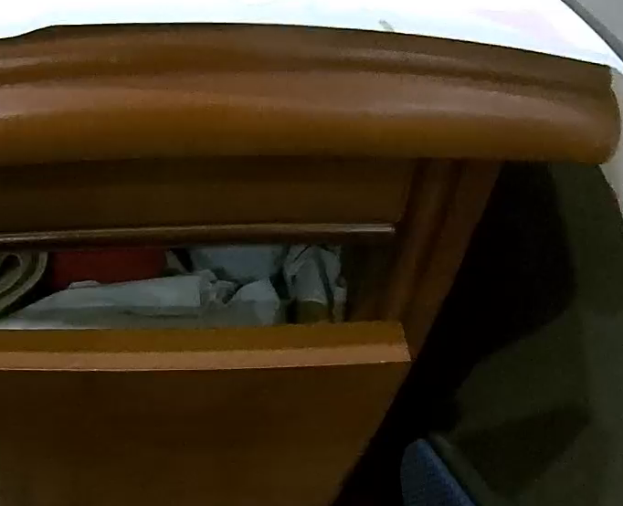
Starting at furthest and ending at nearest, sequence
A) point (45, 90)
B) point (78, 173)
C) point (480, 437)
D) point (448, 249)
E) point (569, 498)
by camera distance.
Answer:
point (480, 437) → point (569, 498) → point (448, 249) → point (78, 173) → point (45, 90)

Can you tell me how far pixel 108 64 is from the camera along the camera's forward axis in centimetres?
10.4

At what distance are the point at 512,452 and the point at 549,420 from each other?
1.91 inches

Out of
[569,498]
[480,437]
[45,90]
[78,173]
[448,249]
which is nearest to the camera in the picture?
[45,90]

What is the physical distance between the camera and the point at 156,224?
17.7 cm

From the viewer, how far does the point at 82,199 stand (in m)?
0.16

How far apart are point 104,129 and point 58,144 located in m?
0.01

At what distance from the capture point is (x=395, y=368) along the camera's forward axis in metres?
0.18

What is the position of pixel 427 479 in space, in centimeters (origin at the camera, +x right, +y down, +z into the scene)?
(2.4, 4.3, 10.2)

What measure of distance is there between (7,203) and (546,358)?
0.951 ft

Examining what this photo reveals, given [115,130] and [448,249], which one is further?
[448,249]

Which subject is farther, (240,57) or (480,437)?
(480,437)

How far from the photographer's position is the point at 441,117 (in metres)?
0.12

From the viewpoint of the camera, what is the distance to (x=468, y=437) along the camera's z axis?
401 mm

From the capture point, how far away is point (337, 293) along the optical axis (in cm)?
26.5

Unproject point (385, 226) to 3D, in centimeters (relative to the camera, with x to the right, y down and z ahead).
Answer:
(2.6, -0.9, 19.6)

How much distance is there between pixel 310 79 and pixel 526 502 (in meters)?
0.31

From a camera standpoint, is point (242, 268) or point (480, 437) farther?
point (480, 437)

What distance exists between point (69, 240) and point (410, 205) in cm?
11.5

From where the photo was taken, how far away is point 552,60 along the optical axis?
12.0cm

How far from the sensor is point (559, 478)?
281 mm

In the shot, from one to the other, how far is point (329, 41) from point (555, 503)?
0.29 m

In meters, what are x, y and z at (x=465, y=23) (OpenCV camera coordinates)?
(0.036, -0.049, 0.113)
